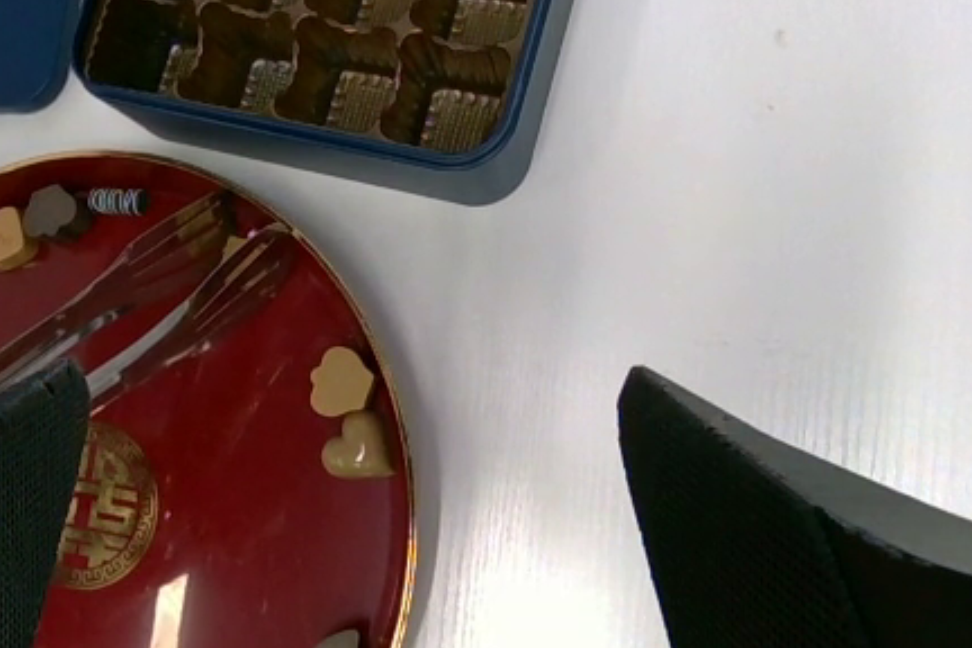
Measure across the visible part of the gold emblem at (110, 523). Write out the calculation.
Physical span ~ 6.4 cm
Edges: (94, 589), (131, 440)
Span in pixels = sqrt((131 - 94)**2 + (589 - 440)**2) = 154 px
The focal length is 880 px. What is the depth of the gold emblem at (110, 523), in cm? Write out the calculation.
Distance from the camera = focal length * physical span / span in pixels = 880 * 6.4 / 154 = 36.6 cm
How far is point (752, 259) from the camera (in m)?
0.327
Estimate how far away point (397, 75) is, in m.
0.361
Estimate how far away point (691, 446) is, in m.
0.117
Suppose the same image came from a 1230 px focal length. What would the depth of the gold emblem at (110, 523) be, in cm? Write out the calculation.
Distance from the camera = focal length * physical span / span in pixels = 1230 * 6.4 / 154 = 51.1 cm
